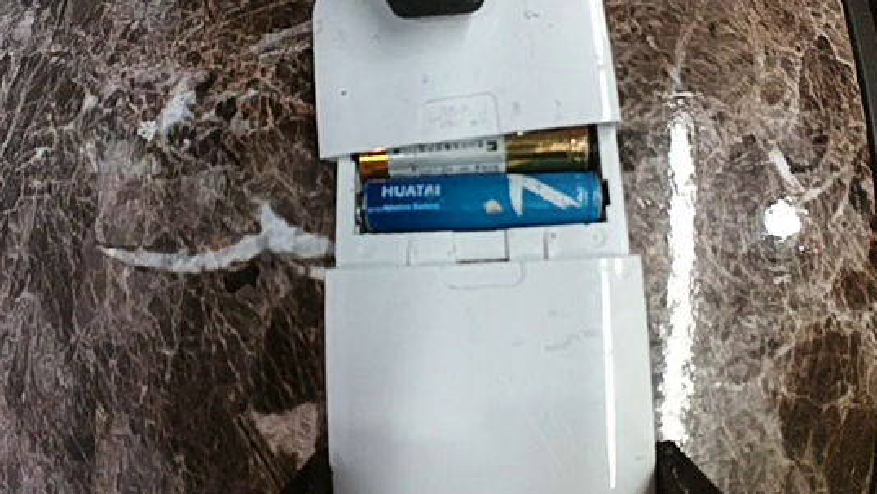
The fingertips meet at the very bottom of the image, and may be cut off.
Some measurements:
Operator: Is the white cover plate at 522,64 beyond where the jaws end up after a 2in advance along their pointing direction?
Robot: No
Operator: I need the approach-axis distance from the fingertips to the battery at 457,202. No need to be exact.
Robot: 0.02m.
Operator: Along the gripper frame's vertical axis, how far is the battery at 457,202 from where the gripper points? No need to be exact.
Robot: Up: 0.04m.
